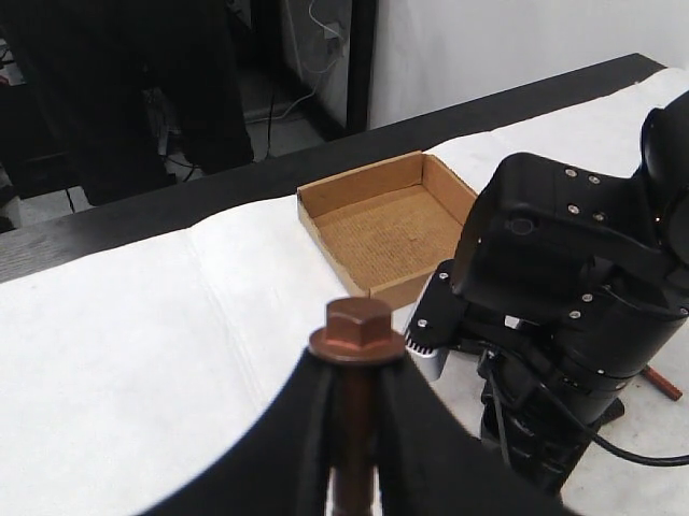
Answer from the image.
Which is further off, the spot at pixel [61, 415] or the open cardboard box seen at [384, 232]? It would be the open cardboard box seen at [384, 232].
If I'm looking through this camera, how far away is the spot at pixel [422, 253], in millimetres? 525 mm.
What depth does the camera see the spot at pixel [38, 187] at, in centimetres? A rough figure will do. About 155 cm from the camera.
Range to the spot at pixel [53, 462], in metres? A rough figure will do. It's roughly 0.37 m from the lens.
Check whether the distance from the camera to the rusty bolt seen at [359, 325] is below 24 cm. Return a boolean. True
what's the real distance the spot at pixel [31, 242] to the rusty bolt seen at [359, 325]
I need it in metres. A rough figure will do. Somewhere around 0.53 m.
